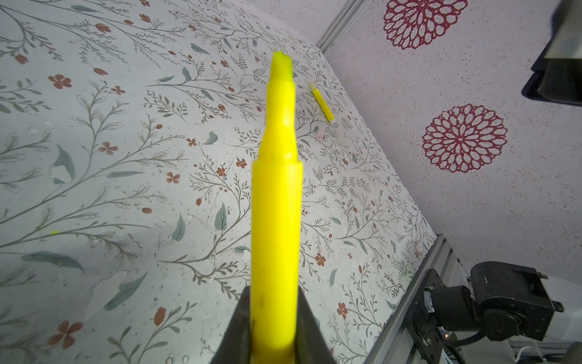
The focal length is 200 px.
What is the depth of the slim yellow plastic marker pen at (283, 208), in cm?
5.7
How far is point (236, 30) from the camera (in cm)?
45.9
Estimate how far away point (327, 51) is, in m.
0.802
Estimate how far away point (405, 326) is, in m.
0.325
